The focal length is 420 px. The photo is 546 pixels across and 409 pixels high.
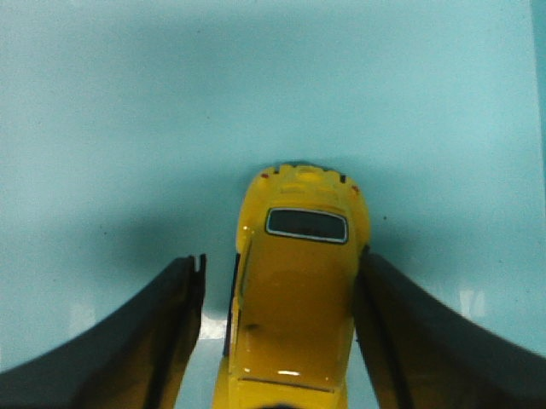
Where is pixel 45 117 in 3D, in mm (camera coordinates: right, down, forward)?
(-94, -28, 173)

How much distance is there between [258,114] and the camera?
6.81 inches

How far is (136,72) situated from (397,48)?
0.355 ft

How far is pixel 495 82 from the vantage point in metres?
0.173

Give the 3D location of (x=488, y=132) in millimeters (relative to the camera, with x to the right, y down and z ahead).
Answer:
(88, -22, 172)

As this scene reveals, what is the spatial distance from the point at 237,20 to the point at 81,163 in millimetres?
87

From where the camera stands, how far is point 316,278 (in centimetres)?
12.6

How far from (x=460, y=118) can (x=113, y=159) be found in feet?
0.469

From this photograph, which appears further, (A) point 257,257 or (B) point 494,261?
(B) point 494,261

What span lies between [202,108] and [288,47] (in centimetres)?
4.4

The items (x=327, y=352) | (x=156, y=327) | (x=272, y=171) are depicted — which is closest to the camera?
(x=156, y=327)

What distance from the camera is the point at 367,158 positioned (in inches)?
6.79

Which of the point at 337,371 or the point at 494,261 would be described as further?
the point at 494,261

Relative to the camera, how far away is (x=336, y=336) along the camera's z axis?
0.403 feet

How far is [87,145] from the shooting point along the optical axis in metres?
0.173

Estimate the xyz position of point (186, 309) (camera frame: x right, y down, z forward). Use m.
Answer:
(-0.023, 0.032, 0.110)

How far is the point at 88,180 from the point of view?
6.79 inches

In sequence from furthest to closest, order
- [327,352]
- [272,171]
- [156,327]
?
[272,171]
[327,352]
[156,327]

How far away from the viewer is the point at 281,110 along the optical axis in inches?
6.81

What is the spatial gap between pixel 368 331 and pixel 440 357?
0.131 ft

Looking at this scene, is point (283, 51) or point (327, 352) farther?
point (283, 51)

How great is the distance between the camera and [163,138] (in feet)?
0.567

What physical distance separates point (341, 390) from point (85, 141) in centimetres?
13.5
